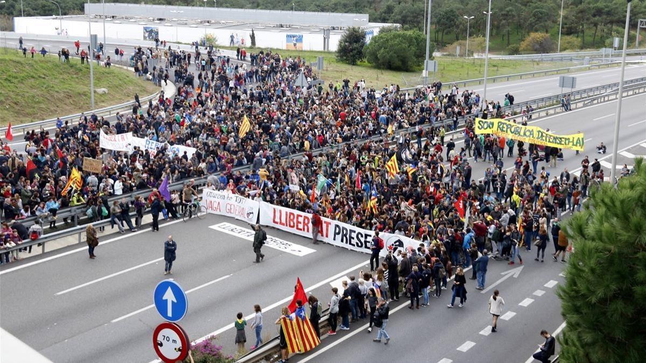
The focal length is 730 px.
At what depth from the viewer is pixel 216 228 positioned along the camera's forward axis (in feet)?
88.3

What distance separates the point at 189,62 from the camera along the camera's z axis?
57.2 m

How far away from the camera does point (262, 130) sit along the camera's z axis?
120ft

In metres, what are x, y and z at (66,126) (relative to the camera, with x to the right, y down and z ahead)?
(-12.40, -2.68, 35.31)

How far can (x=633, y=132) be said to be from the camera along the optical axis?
46031 mm

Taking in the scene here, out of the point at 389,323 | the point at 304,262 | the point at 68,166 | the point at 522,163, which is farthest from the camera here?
the point at 522,163

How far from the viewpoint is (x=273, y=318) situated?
19500 millimetres

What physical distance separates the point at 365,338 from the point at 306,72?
36614 millimetres

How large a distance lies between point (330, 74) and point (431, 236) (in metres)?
40.6

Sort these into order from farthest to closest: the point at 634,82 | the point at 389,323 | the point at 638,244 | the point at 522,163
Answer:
1. the point at 634,82
2. the point at 522,163
3. the point at 389,323
4. the point at 638,244

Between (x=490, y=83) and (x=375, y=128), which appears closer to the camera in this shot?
(x=375, y=128)

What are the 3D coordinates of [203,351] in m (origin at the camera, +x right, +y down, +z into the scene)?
(-2.44, 3.49, 14.95)

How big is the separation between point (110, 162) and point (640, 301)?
22.5 meters

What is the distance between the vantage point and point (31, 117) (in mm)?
47562

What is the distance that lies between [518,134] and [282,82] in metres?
18.4

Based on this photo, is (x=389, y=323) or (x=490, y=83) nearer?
(x=389, y=323)

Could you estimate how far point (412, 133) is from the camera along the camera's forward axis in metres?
40.2

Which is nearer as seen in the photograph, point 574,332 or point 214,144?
point 574,332

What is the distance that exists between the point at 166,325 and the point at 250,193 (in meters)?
17.7

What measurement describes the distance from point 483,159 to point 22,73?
33147 millimetres

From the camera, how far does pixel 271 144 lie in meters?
34.6

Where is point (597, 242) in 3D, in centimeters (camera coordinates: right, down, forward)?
(450, 101, 1197)

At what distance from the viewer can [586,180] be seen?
29703 millimetres
